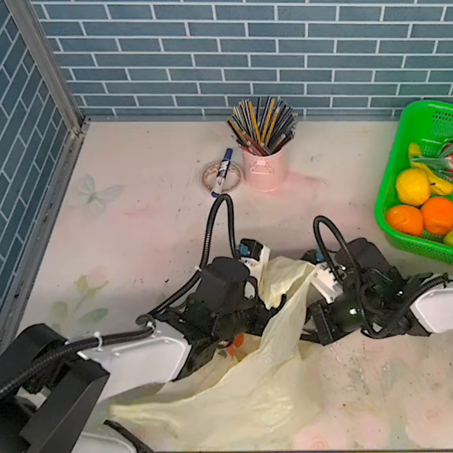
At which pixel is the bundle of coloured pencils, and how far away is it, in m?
(264, 126), 1.056 m
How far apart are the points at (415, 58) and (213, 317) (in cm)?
72.0
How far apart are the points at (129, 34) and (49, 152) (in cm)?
33.3
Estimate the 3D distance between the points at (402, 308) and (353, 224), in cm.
38.4
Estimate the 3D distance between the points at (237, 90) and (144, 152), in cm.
25.5
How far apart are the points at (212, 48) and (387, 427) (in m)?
0.803
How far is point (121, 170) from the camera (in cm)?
113.4
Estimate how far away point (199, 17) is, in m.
1.057
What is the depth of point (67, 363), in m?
0.488
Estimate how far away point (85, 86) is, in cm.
119.2
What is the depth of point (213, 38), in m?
1.099
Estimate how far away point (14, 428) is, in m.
0.441
